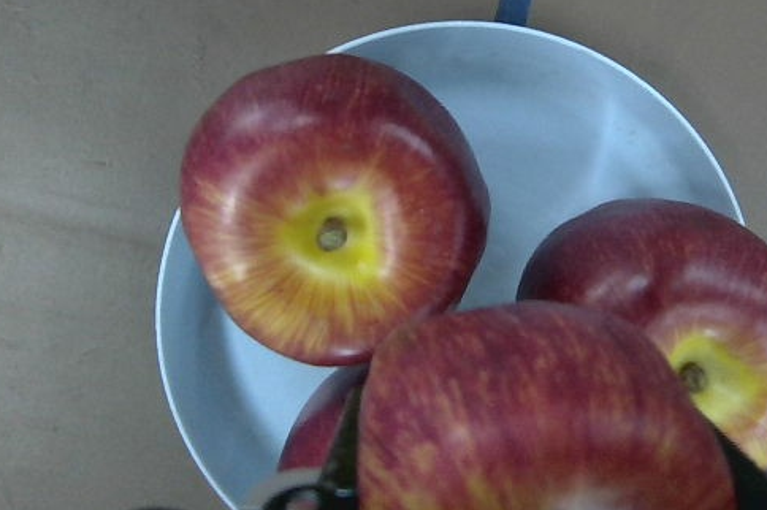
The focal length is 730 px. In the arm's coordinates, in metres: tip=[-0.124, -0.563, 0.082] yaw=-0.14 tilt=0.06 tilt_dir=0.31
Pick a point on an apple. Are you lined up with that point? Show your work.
Apple: pixel (541, 420)
Going straight down, the gripper lands at: (488, 316)
Gap right in the image: about -0.003 m
Gap up in the image: about 0.025 m, ignoring height (the point only appears below the landing spot because of the viewpoint)
Image right, in the arm's axes = (cos(yaw), sin(yaw)) = (cos(-0.14), sin(-0.14)) = (0.990, -0.140)
Image up, in the arm's axes = (-sin(yaw), cos(yaw)) = (0.140, 0.990)
Move = gap right * image right + gap up * image up = -0.003 * (0.990, -0.140) + 0.025 * (0.140, 0.990) = (0.001, 0.025) m
Goal = tip + move = (-0.124, -0.563) + (0.001, 0.025) = (-0.123, -0.538) m
Distance to move = sqrt(0.001^2 + 0.025^2) = 0.025 m
Lined up (within 0.02 m)? 0.025 >= 0.02, so no
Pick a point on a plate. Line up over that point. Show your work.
Plate: pixel (588, 102)
Going straight down, the gripper lands at: (488, 316)
Gap right in the image: about 0.030 m
Gap up in the image: about 0.071 m
Image right, in the arm's axes = (cos(yaw), sin(yaw)) = (cos(-0.14), sin(-0.14)) = (0.990, -0.140)
Image up, in the arm's axes = (-sin(yaw), cos(yaw)) = (0.140, 0.990)
Move = gap right * image right + gap up * image up = 0.030 * (0.990, -0.140) + 0.071 * (0.140, 0.990) = (0.040, 0.066) m
Goal = tip + move = (-0.124, -0.563) + (0.040, 0.066) = (-0.084, -0.497) m
Distance to move = sqrt(0.040^2 + 0.066^2) = 0.077 m
Already lined up (within 0.02 m)? 0.077 >= 0.02, so no
